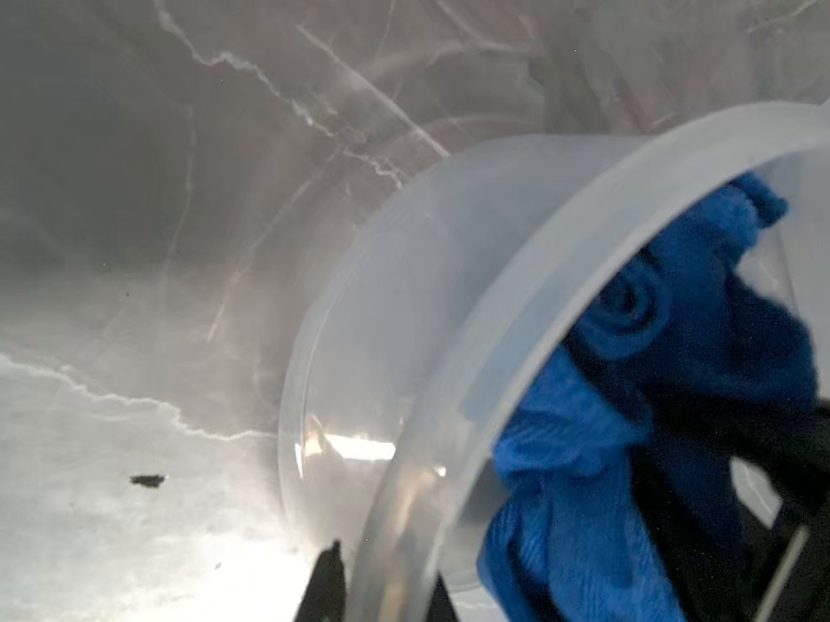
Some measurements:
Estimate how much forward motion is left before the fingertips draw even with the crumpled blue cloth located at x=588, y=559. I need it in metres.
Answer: 0.027
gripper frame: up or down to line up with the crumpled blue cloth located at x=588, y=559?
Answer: down
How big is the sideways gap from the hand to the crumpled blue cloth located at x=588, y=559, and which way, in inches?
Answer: 1.9 right
